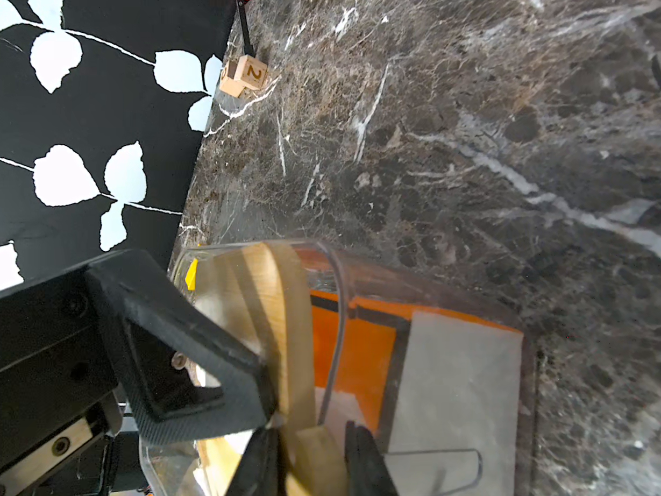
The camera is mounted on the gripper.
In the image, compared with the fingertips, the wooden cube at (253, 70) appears higher.
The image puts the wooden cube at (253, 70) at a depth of 44.9 cm.
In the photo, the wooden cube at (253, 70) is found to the left of the gripper.
